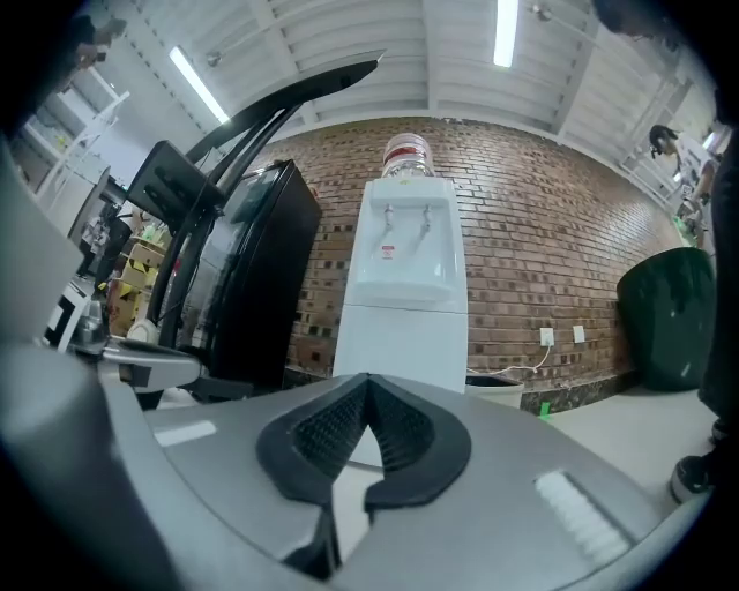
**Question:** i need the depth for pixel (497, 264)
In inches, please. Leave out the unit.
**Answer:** 29.4

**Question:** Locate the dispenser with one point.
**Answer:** (405, 287)

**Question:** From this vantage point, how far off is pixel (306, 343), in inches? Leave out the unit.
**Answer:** 31.6

